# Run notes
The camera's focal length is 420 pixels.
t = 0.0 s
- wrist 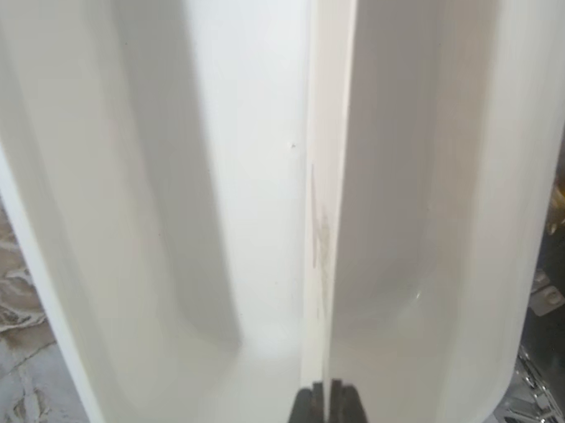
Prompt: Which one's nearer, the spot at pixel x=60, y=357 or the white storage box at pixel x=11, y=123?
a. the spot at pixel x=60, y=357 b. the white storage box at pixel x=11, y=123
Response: b

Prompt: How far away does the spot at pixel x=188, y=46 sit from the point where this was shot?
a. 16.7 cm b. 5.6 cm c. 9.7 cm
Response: a

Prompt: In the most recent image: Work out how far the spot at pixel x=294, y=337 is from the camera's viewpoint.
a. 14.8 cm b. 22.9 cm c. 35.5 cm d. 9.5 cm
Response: b

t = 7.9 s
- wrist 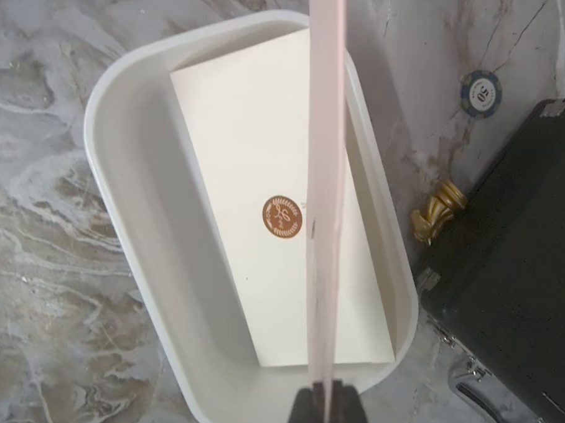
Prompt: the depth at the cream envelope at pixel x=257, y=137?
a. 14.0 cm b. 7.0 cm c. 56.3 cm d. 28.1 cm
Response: d

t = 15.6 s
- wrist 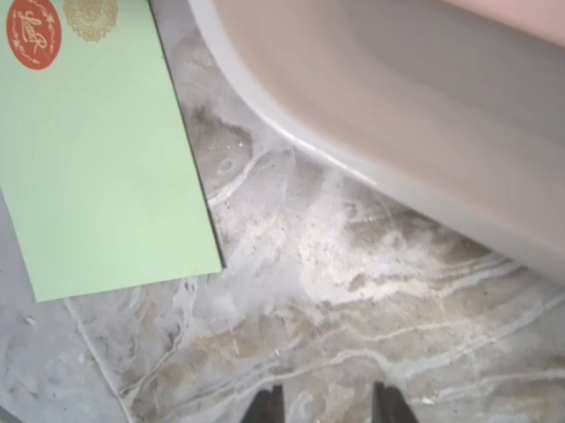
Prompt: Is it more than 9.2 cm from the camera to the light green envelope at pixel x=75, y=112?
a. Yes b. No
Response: a

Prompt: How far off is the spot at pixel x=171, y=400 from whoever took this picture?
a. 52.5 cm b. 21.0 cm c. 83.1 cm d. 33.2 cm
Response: b

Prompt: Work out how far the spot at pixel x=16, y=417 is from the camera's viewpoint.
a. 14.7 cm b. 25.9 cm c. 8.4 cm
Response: b

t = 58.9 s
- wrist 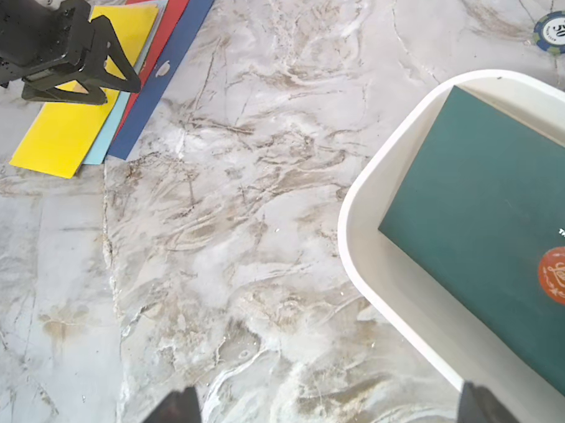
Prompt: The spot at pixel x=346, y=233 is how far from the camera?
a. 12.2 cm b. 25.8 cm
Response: b

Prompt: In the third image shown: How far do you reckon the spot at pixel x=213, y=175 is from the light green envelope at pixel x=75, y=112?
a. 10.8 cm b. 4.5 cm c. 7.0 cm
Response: c

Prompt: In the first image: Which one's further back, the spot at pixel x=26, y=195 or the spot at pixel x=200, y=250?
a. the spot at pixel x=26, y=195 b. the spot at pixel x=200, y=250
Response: b

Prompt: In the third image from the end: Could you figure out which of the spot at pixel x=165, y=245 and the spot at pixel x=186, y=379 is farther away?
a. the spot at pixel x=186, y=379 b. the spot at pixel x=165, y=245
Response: b

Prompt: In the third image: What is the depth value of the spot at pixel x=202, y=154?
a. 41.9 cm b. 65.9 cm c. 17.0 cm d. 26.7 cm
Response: c

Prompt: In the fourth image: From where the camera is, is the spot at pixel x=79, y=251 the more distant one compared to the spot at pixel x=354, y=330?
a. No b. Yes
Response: b

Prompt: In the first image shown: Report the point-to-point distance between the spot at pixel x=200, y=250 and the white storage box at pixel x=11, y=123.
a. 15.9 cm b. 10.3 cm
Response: b

